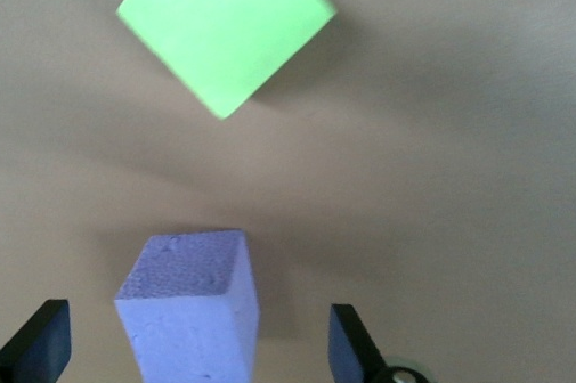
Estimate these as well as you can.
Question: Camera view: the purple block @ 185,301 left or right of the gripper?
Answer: Left.

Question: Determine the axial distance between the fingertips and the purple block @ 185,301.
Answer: 2.0 inches.

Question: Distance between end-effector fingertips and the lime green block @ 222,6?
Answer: 4.7 inches.

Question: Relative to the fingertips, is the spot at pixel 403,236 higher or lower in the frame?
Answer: Higher.

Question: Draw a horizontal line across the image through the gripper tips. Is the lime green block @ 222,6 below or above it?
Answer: Above.

